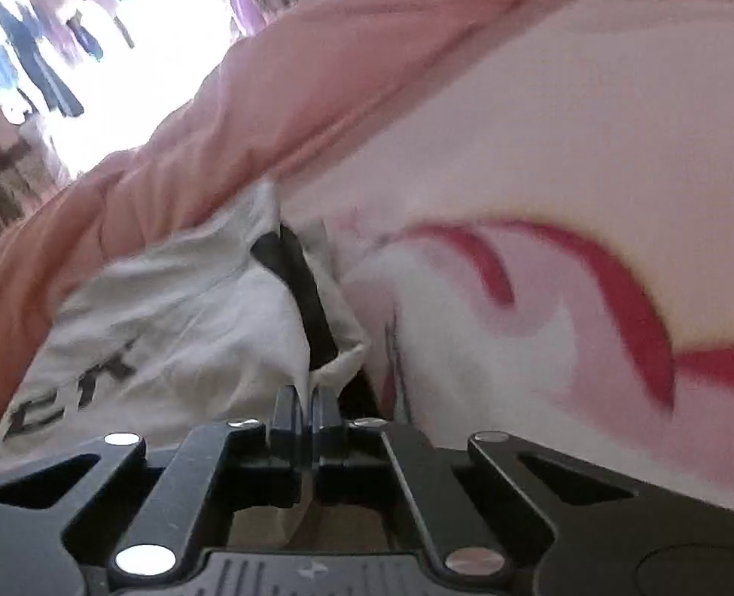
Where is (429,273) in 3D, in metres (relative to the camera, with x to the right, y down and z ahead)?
(0.033, -0.013, 0.298)

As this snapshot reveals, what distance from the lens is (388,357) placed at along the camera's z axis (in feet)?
0.878

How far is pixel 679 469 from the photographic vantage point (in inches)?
6.02

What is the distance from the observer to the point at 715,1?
342mm

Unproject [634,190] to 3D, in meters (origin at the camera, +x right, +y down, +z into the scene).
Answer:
(0.137, -0.052, 0.258)

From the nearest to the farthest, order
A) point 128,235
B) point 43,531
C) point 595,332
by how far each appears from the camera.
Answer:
point 43,531, point 595,332, point 128,235

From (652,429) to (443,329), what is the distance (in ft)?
0.376

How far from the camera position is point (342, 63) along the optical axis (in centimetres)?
71.1

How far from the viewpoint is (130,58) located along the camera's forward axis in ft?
9.139

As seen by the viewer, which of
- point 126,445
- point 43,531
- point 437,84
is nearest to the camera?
point 43,531

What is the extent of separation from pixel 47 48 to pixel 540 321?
10.602 ft

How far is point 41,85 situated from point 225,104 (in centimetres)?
259.0

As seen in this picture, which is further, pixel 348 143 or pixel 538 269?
pixel 348 143

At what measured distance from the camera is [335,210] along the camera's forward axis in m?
0.438

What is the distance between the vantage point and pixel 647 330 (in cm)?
20.0

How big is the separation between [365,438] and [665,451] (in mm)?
119

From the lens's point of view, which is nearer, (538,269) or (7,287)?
(538,269)

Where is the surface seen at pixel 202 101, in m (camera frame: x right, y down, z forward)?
(-0.247, -0.299, 0.792)

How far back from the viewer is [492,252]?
284mm

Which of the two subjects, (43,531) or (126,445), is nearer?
(43,531)

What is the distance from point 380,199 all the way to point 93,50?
311.8cm

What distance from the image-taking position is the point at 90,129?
8.935 ft

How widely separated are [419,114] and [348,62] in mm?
247
